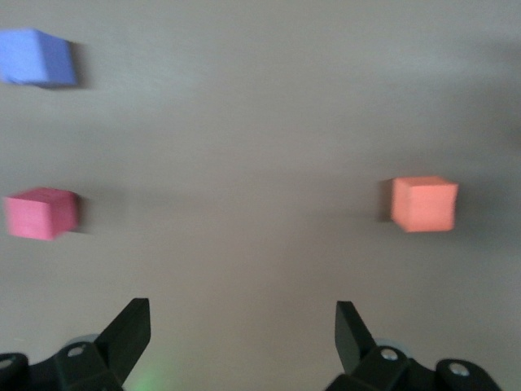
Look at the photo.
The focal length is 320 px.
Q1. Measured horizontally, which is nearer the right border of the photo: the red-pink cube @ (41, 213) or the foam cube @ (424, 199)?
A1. the foam cube

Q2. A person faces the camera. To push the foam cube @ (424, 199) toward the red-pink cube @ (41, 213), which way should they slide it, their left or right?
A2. right

